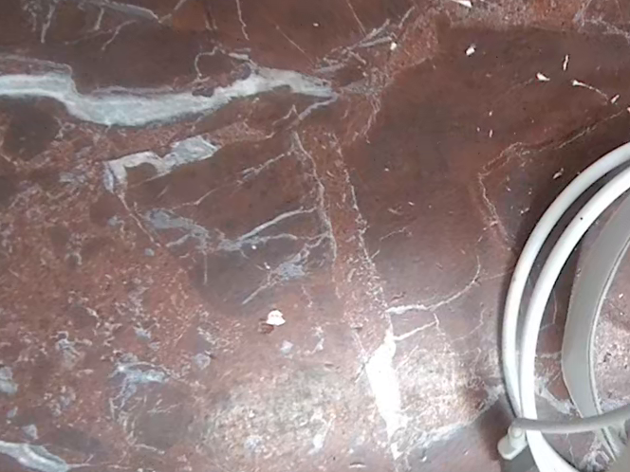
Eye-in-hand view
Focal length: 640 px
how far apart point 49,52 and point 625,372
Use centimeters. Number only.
25.9
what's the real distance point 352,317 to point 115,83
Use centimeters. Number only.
11.3
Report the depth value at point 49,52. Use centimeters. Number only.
24.9
